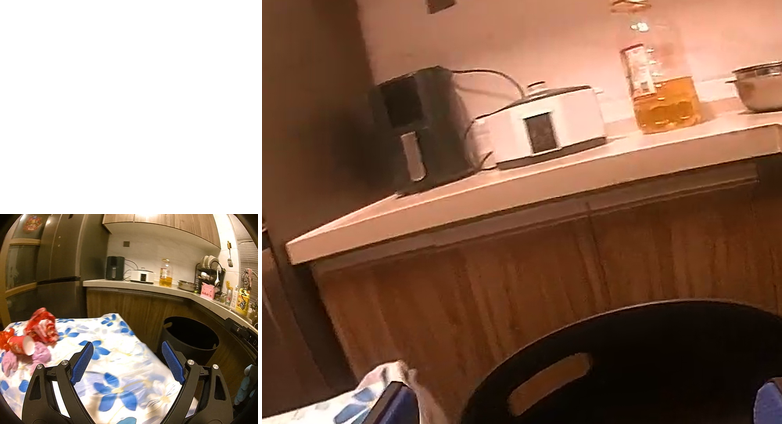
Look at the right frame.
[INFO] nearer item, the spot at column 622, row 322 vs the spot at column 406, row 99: the spot at column 622, row 322
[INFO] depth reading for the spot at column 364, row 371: 3.4 ft
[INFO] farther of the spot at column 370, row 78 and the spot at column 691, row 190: the spot at column 370, row 78
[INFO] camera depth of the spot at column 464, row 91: 4.6 ft
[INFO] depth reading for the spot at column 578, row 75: 4.3 ft
